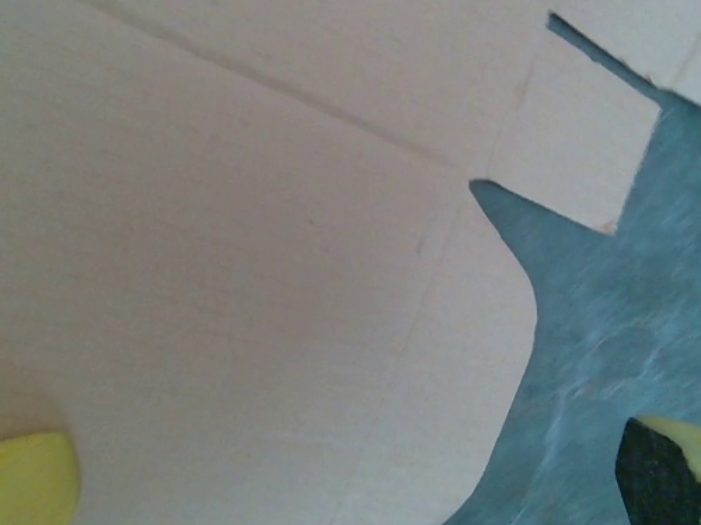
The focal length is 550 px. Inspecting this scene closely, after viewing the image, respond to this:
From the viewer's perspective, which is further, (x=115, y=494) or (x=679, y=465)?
(x=115, y=494)

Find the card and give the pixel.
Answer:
[203,255]

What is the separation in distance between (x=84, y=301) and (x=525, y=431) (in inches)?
4.48

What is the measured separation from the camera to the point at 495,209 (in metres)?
0.13

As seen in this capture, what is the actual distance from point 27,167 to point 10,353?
0.102 feet

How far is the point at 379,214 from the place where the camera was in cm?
11.3

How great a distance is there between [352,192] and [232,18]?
3.9 centimetres

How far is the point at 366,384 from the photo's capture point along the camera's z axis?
122mm

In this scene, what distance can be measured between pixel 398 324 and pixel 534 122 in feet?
0.18

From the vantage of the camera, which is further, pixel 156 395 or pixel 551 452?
pixel 551 452

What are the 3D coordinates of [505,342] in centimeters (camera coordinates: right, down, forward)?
(3.8, 2.0, 13.7)

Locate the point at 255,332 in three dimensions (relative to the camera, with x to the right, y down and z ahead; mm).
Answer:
(-18, 14, 108)

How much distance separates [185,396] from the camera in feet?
0.34

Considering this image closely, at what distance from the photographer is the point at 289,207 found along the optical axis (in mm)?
104

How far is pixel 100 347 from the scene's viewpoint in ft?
0.31

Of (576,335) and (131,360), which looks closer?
(131,360)

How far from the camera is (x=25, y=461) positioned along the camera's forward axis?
0.08 meters

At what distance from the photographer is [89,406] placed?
0.320 ft
